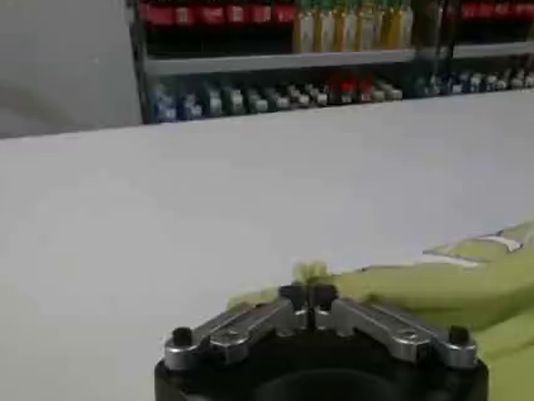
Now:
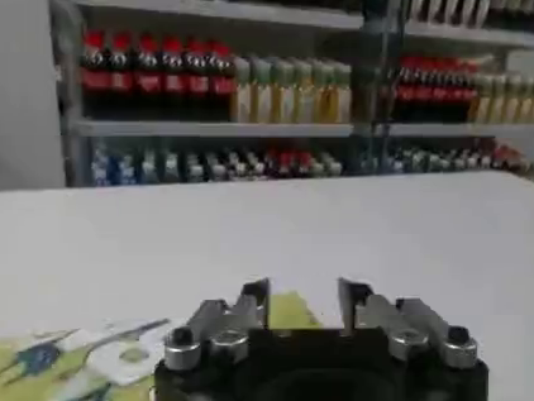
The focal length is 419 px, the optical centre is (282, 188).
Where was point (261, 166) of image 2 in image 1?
[324, 97]
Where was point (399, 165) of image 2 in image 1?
[458, 88]
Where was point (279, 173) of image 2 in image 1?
[341, 103]
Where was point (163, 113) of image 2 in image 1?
[228, 47]
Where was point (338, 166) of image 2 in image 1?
[398, 92]
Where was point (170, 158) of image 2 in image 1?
[234, 94]
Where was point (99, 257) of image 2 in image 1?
[299, 174]
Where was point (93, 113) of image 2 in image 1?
[158, 51]
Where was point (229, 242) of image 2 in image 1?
[404, 156]
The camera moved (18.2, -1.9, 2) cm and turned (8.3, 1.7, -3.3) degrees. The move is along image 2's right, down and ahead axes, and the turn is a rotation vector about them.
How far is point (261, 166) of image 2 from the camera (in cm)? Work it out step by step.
In image 1: (324, 97)
Lens distortion: small
With the camera's turn undone = (324, 97) rotated by (-8.3, -1.7, 3.3) degrees = (314, 161)
Shift in x = 314 − 261 = 53 px
Pixels from centre = 314 − 282 = 32 px
Depth = (focal length × move right − pixels from centre × move ahead) / shift = (419 × 18.2 − 32 × 2) / 53 = (7625.8 − 64) / 53 = 7561.8 / 53 = 142.7 cm
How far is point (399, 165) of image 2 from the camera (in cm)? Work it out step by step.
In image 1: (458, 88)
Lens distortion: small
With the camera's turn undone = (458, 88) rotated by (-8.3, -1.7, 3.3) degrees = (443, 161)
Shift in x = 443 − 399 = 44 px
Pixels from centre = 443 − 282 = 161 px
Depth = (focal length × move right − pixels from centre × move ahead) / shift = (419 × 18.2 − 161 × 2) / 44 = (7625.8 − 322) / 44 = 7303.8 / 44 = 166.0 cm
